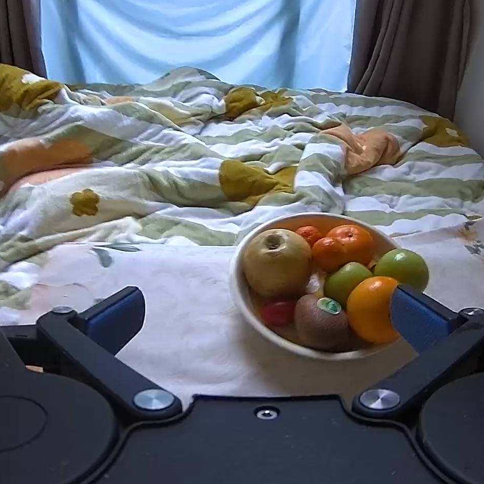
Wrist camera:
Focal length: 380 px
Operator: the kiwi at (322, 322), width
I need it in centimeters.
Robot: About 4.7 cm.
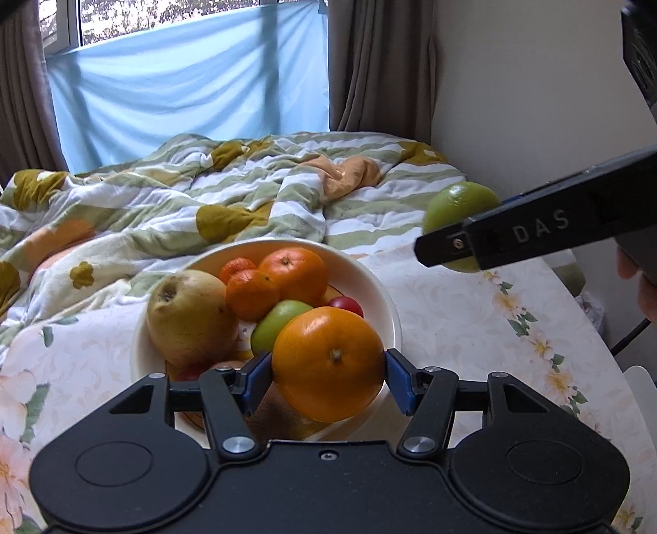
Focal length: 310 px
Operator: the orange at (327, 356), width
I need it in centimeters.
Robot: About 5.2 cm.
